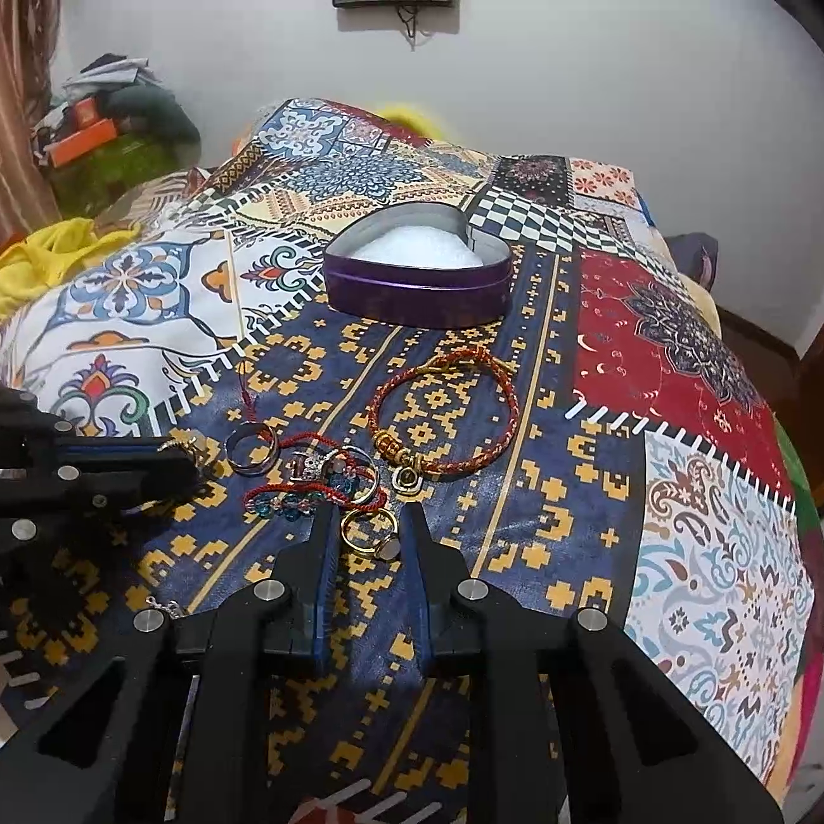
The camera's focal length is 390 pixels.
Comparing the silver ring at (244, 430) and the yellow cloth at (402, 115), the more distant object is the yellow cloth.
